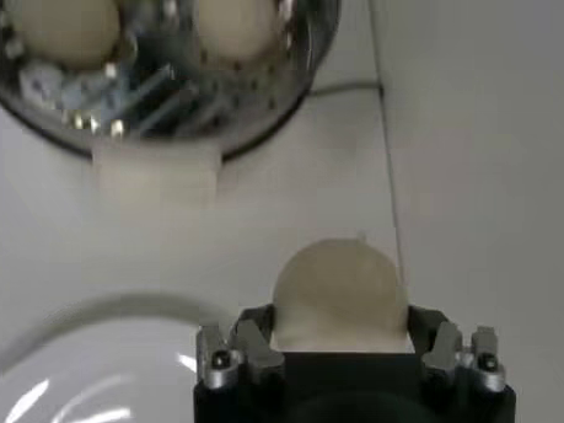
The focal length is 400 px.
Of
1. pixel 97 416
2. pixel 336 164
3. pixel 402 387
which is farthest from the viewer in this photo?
pixel 336 164

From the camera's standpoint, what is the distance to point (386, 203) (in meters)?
0.545

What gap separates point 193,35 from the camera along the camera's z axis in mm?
376

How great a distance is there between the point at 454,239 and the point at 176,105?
1.024 ft

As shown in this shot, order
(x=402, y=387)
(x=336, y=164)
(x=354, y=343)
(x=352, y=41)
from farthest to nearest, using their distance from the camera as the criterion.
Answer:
1. (x=352, y=41)
2. (x=336, y=164)
3. (x=354, y=343)
4. (x=402, y=387)

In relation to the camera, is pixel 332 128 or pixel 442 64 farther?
pixel 332 128

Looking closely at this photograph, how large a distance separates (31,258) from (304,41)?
0.357 metres

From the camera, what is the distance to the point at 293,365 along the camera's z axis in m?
0.155

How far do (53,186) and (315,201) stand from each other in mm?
299

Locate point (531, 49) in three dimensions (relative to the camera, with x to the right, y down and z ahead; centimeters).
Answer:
(21.1, -13.7, 32.1)

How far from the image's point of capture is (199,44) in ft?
1.234

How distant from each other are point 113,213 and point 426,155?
14.61 inches

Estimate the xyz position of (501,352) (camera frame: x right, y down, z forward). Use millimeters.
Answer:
(205, 131, 353)

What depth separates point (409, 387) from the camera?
14.2 centimetres

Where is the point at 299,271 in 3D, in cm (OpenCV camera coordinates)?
(1.0, 3.4, 23.1)

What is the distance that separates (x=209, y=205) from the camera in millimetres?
496

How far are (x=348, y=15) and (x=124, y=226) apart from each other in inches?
17.05

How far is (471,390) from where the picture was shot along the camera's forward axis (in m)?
0.141

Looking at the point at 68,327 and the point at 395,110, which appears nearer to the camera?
the point at 68,327

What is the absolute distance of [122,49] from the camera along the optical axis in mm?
361

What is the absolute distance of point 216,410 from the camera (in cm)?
13.4

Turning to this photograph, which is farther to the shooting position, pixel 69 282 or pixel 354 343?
pixel 69 282

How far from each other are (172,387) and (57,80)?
317 mm
